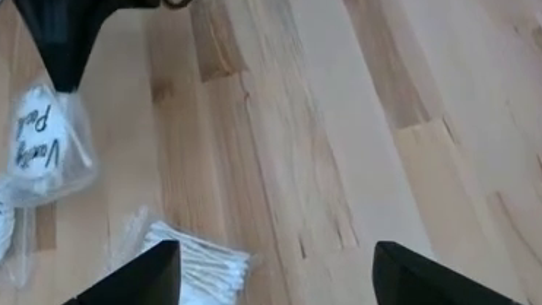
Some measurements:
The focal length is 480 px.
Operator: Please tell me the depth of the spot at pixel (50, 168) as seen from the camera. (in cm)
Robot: That's 35.4 cm.
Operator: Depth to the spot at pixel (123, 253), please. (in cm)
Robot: Around 33.4 cm.
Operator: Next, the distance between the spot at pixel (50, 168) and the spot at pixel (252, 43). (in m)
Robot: approx 0.192 m
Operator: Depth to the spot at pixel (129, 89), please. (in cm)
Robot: It's about 40.0 cm away.
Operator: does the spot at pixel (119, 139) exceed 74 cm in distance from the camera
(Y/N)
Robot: N.
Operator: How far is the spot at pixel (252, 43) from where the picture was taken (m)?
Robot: I'd estimate 0.405 m.
